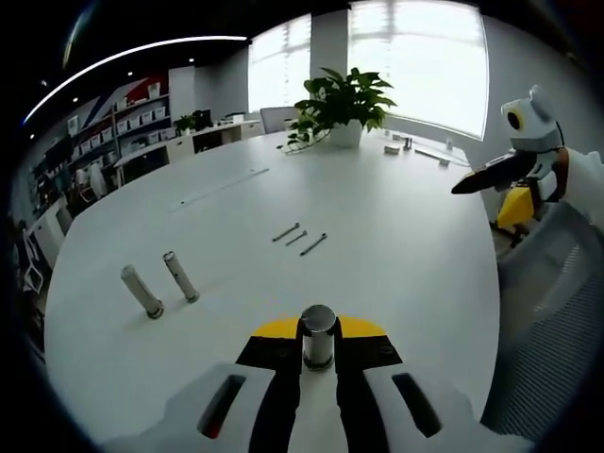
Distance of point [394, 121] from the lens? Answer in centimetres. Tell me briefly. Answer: 203.0 cm, roughly.
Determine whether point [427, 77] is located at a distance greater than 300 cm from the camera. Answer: no
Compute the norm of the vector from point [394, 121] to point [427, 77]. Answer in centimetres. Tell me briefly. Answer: Just about 75.5 cm.
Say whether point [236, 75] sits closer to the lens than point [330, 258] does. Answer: no
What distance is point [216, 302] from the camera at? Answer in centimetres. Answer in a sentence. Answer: I'd say 18.5 cm.
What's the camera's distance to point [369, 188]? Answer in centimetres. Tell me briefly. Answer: Looks like 43.0 cm.
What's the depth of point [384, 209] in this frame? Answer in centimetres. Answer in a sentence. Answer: The depth is 35.0 cm.
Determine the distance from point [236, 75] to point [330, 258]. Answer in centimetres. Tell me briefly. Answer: Approximately 514.0 cm.
